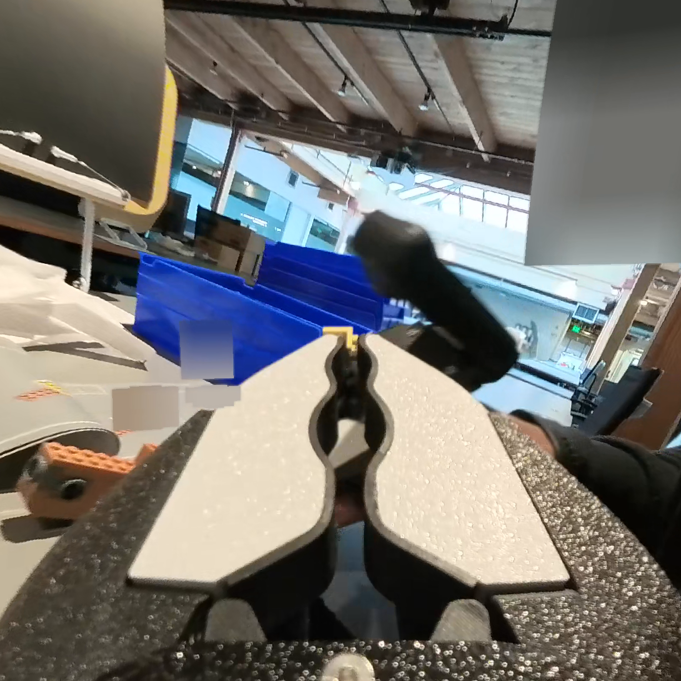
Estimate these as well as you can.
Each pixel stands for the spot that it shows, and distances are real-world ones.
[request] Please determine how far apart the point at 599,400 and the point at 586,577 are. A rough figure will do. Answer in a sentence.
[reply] The distance of the point at 599,400 from the point at 586,577 is about 192 inches.
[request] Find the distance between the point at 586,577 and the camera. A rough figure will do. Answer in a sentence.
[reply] The point at 586,577 lies at roughly 2 inches from the camera.
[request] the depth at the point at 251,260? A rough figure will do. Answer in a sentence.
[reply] The point at 251,260 lies at roughly 120 inches from the camera.
